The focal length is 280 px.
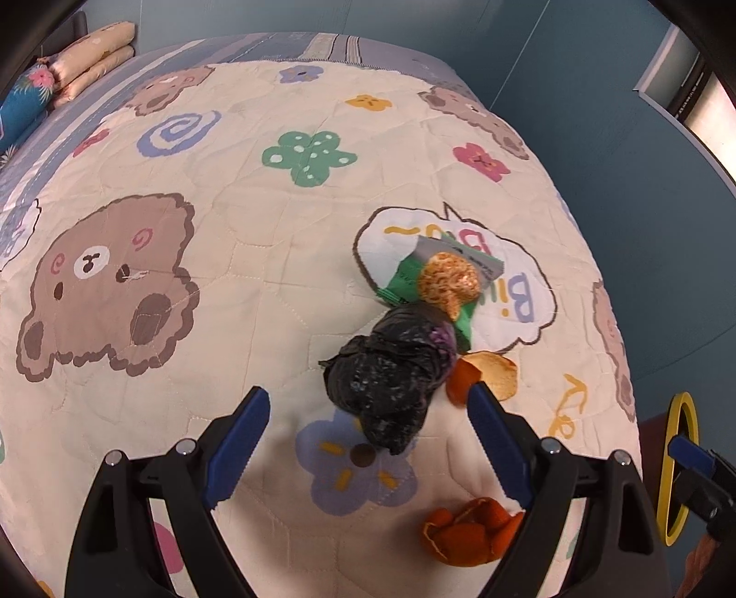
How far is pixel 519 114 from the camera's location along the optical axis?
94.1 centimetres

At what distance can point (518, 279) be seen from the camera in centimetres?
23.8

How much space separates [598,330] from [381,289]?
25.3 cm

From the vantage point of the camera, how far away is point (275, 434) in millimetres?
152

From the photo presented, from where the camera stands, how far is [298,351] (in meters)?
0.178

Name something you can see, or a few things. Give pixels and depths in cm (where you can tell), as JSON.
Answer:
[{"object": "crumpled black bag", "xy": [391, 373], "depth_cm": 13.0}, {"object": "yellow-rimmed bin", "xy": [671, 467]}, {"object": "orange peel", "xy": [488, 373]}, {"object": "bear-print quilt", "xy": [230, 285], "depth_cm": 18.6}, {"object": "green wrapper", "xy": [410, 283], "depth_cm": 17.5}]

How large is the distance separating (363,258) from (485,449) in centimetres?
16.3

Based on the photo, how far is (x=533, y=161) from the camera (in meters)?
0.382

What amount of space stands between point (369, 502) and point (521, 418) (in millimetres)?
111

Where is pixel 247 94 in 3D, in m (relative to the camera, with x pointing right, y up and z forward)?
(-0.176, 0.318, 0.293)

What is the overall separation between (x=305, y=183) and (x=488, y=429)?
24.1 centimetres

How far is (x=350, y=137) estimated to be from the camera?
0.280 meters

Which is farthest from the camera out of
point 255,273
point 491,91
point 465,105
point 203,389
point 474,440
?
point 491,91

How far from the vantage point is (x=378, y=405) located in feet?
0.416

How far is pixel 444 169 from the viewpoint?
28.9 centimetres

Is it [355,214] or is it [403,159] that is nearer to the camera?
[355,214]

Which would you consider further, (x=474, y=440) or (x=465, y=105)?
(x=465, y=105)

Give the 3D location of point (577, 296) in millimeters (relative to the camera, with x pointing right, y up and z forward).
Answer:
(232, 18, 250)
